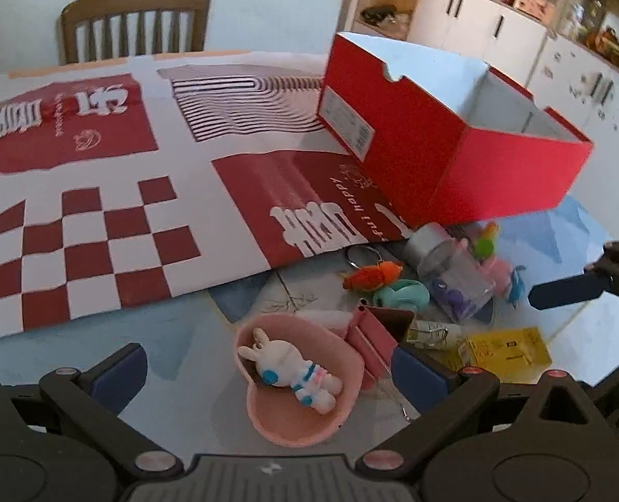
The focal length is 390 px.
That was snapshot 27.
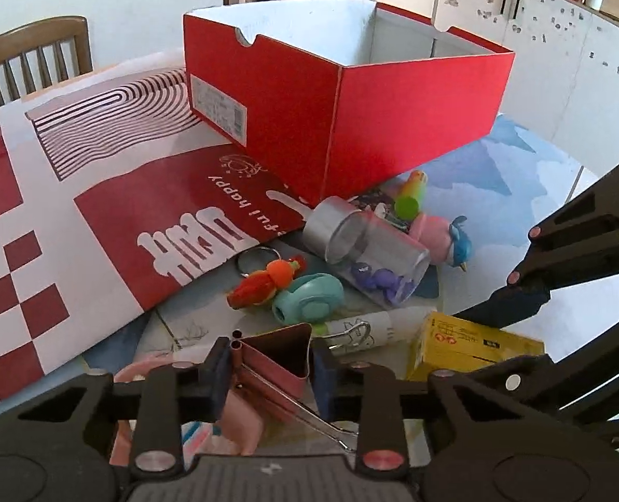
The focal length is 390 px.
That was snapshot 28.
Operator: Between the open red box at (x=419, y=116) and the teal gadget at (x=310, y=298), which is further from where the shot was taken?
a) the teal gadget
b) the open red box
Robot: b)
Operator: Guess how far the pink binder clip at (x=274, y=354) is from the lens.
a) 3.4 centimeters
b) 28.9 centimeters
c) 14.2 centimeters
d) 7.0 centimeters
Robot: c)
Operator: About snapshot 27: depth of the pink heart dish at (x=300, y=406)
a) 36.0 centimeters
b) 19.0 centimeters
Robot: b)
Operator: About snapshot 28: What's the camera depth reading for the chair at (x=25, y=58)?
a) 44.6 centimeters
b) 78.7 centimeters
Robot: b)
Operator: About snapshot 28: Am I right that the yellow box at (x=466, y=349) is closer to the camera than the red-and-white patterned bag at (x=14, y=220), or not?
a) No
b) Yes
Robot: b)
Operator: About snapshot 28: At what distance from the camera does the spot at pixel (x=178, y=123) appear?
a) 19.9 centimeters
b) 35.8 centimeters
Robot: b)
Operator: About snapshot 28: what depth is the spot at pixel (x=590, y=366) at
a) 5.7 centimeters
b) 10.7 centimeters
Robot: b)
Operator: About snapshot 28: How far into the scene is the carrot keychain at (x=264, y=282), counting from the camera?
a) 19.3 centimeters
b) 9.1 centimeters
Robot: a)
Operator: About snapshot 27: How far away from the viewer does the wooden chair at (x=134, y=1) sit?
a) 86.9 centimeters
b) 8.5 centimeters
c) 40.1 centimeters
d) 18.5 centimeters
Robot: a)
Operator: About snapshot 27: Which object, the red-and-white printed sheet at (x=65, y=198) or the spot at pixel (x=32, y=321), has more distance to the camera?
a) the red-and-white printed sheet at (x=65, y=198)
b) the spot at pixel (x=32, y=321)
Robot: a)
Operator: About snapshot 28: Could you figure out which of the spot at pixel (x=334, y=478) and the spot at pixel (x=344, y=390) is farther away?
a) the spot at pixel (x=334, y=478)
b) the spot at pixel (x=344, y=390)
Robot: b)
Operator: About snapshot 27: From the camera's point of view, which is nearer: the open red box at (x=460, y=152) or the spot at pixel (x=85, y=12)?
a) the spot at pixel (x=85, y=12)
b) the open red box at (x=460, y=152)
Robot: b)
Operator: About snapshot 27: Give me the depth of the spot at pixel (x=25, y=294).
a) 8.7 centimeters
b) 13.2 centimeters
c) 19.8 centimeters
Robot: c)
